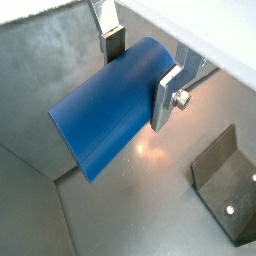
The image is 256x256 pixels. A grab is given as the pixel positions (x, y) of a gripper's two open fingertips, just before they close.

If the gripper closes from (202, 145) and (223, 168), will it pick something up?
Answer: Yes

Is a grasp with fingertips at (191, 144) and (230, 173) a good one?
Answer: Yes

